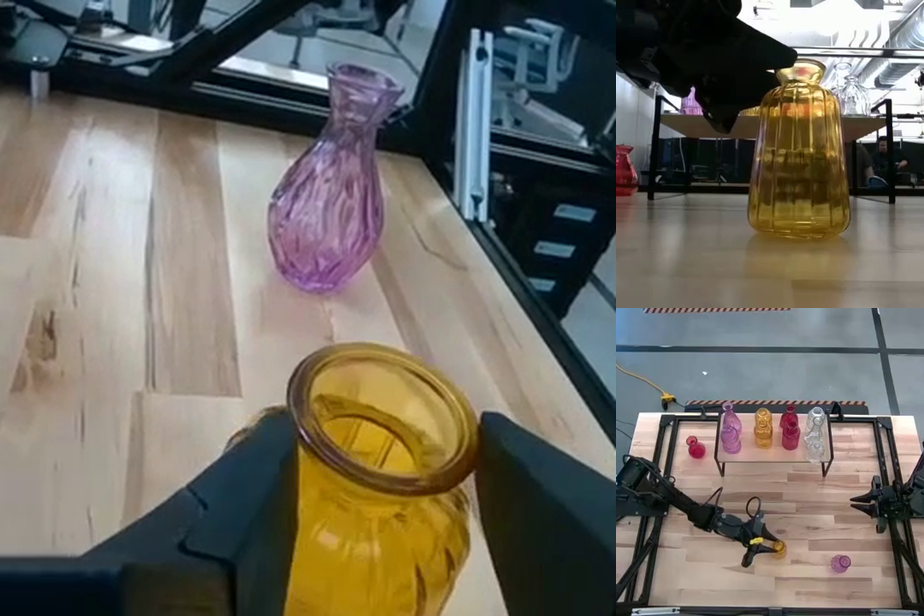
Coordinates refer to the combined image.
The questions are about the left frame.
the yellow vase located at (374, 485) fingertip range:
1.5 centimetres
